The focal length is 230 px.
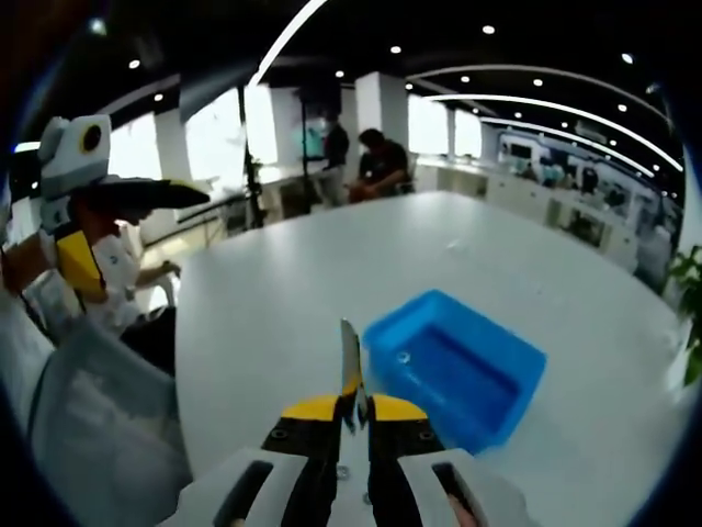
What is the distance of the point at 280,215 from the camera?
2.648m

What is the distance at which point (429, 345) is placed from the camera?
0.268 m

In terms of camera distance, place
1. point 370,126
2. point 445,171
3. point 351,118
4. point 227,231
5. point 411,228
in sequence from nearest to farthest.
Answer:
point 411,228 → point 227,231 → point 445,171 → point 370,126 → point 351,118

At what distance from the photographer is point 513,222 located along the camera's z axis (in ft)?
2.257

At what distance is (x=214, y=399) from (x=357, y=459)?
0.170 m

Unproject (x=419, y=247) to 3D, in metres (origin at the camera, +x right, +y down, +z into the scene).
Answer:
(0.147, -0.075, 0.505)

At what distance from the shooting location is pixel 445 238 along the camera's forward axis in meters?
0.548

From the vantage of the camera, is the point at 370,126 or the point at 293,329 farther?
the point at 370,126

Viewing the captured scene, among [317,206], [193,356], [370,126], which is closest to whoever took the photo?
[193,356]

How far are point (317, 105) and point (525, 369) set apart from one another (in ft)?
6.532

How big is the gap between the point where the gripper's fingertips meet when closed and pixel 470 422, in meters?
0.100

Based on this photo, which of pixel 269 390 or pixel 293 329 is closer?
pixel 269 390

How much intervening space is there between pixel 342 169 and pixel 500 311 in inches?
89.42

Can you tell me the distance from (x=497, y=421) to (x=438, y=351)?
0.371 feet

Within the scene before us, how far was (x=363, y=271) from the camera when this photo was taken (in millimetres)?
427

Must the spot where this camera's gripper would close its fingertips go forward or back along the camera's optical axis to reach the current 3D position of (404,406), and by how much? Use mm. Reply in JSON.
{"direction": "back", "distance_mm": 41}

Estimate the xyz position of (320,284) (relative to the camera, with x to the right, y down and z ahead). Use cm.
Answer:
(-5.7, 0.7, 39.5)

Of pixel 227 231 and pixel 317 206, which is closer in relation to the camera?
pixel 227 231

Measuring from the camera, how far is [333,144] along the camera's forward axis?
2.054 m

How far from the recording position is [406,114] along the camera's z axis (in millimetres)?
3145

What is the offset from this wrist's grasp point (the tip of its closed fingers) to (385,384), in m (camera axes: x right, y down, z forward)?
(0.029, 0.048, 0.103)

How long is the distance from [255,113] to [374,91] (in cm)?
199.6

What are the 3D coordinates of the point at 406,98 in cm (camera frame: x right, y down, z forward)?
(87.8, -306.7, 294.9)

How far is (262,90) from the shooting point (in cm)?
273.3

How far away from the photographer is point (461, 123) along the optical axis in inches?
170.67

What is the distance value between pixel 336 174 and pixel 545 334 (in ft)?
7.397

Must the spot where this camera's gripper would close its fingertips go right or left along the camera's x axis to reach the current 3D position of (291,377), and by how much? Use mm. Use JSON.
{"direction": "left", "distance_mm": 75}
